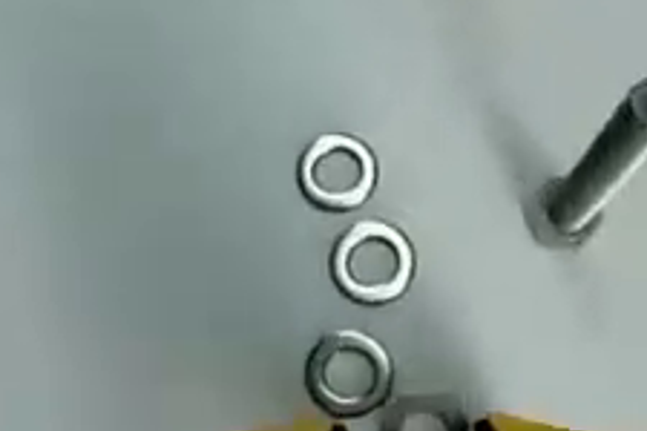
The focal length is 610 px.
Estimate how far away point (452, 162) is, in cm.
14.8
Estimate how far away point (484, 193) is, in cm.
14.5
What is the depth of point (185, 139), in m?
0.152
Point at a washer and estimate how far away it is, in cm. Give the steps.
Location: (369, 234)
Opposite edges: (344, 233), (403, 292)
Size in pixels = sqrt((403 - 344)**2 + (292 - 233)**2) = 83 px
Physical size ~ 1.9 cm
Depth = focal length * physical size / size in pixels = 610 * 1.9 / 83 = 14.0 cm
